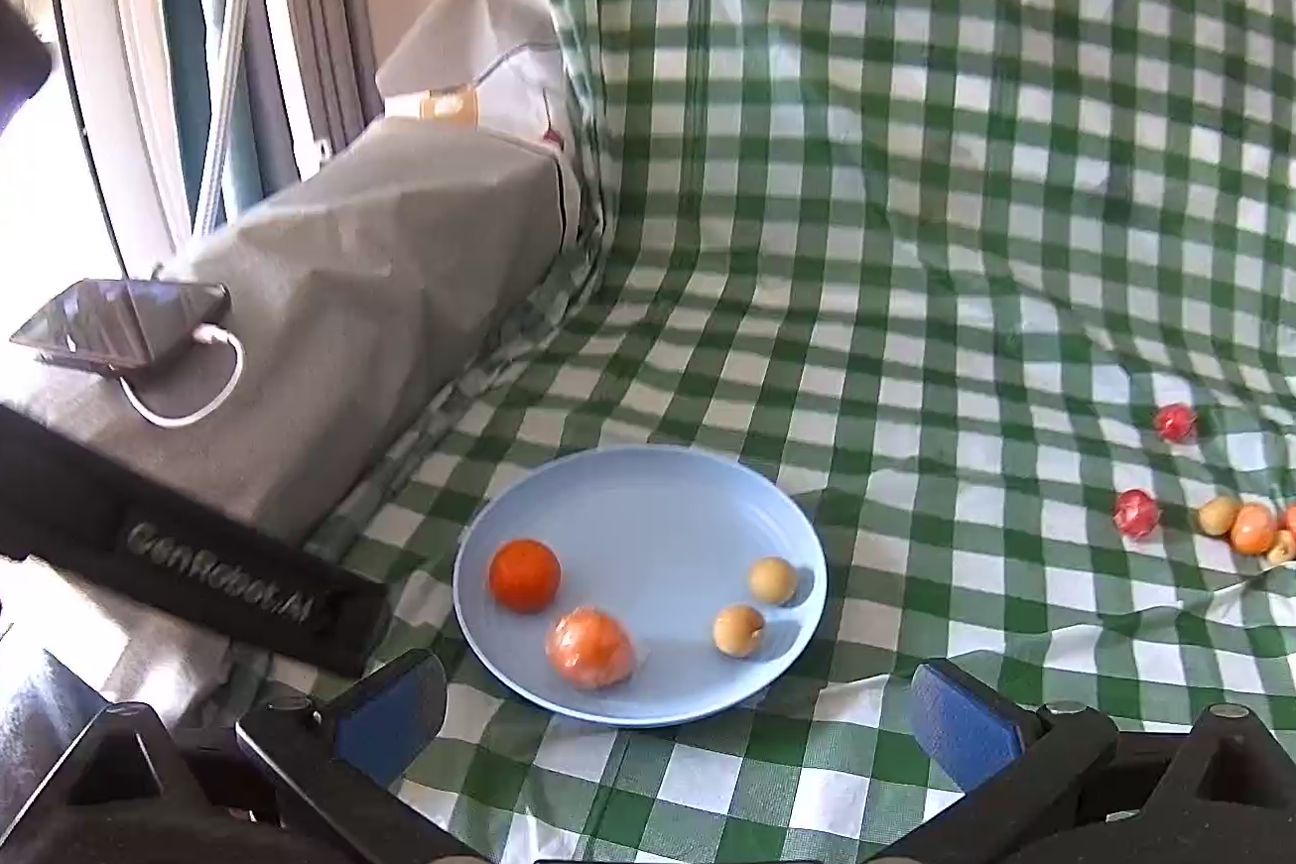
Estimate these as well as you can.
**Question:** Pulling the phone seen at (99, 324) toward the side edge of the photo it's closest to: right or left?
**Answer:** left

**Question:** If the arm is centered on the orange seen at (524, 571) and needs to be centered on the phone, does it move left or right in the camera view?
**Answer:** left

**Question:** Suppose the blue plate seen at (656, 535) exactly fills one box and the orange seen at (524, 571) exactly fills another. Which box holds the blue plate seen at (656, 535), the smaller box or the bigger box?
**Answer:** the bigger box

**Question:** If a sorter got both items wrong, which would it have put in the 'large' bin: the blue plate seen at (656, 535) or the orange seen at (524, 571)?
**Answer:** the orange

